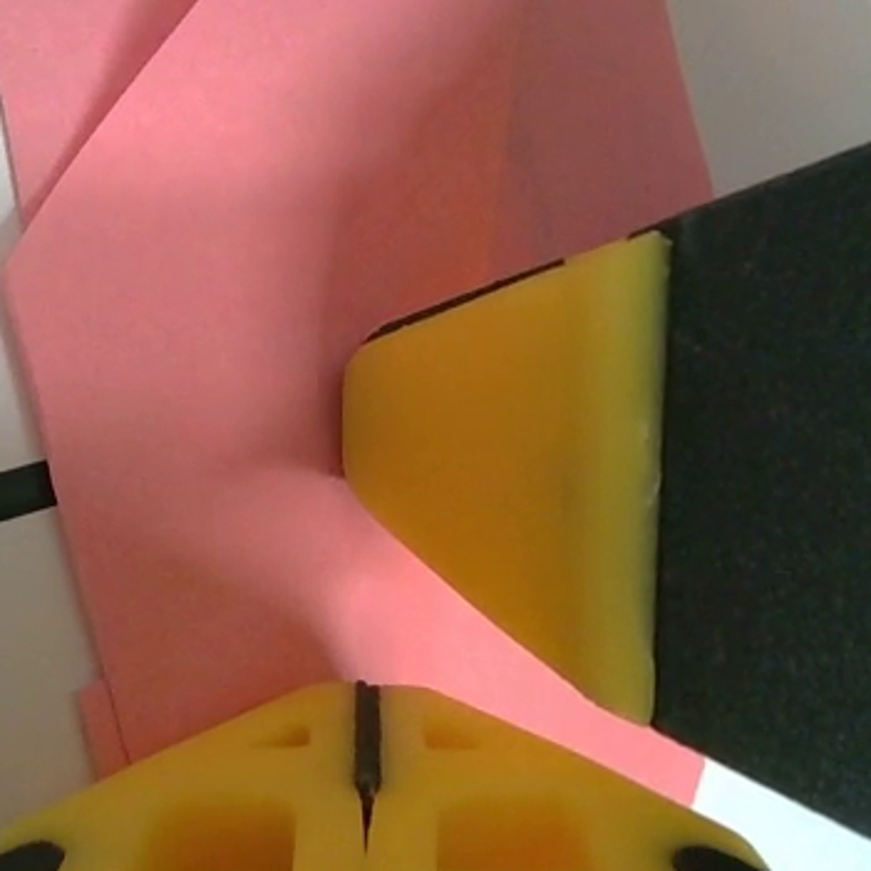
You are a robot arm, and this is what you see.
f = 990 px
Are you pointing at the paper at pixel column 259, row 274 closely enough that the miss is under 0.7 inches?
nope

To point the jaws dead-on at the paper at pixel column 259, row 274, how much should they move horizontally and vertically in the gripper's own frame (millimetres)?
left 11 millimetres; up 38 millimetres

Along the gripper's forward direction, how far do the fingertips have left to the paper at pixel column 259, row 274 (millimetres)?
23 millimetres

